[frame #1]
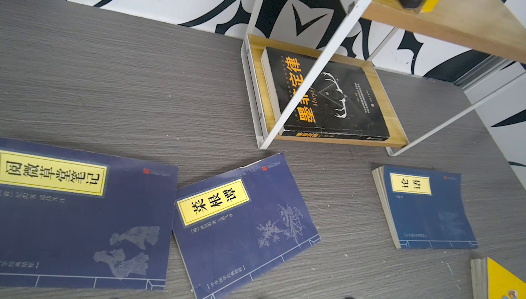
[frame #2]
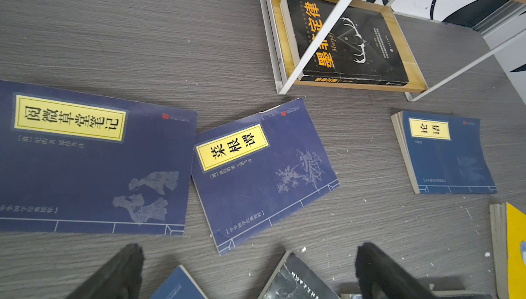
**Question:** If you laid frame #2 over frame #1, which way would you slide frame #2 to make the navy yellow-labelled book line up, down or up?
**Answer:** down

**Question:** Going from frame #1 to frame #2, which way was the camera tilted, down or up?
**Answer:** down

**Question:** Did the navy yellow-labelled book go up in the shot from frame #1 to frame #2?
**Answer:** yes

